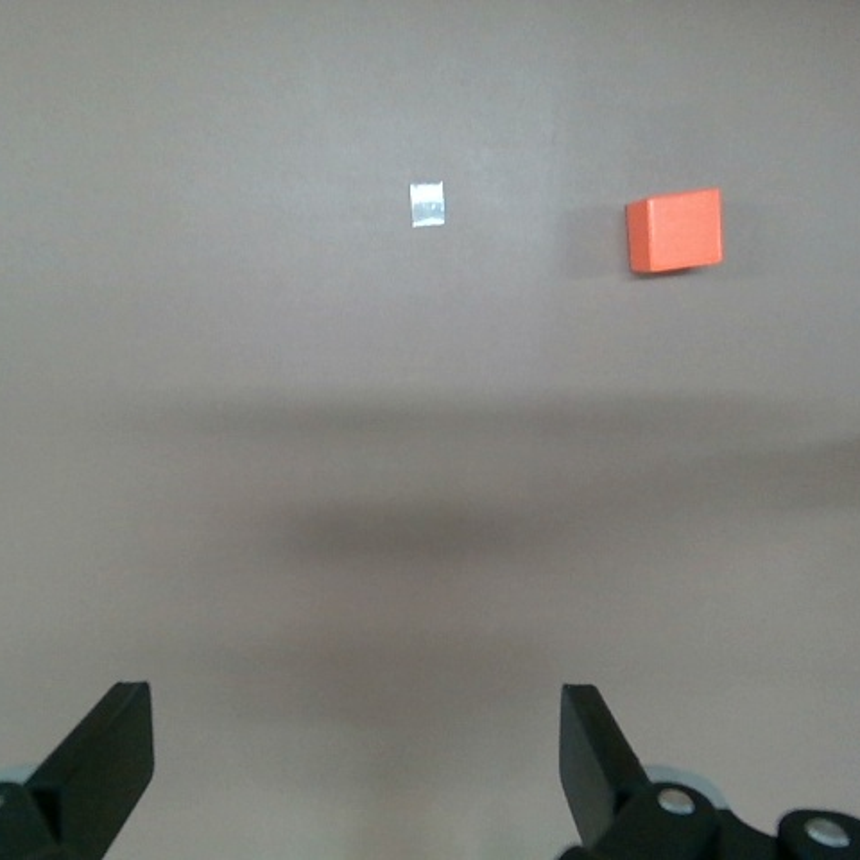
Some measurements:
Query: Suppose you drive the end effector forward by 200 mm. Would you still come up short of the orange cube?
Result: Yes.
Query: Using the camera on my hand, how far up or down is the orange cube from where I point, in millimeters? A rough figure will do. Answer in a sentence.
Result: The gripper's vertical error to the orange cube, expressed in its own frame, is 178 mm up.
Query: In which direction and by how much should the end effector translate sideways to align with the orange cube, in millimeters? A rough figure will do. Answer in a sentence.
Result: The left-right offset of the orange cube with respect to the end effector is 196 mm to the right.
